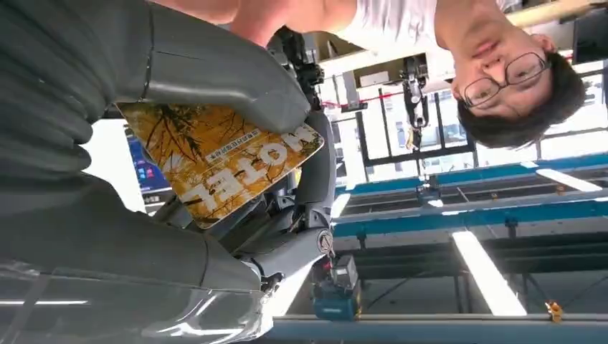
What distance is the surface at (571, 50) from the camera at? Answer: around 7.3 feet
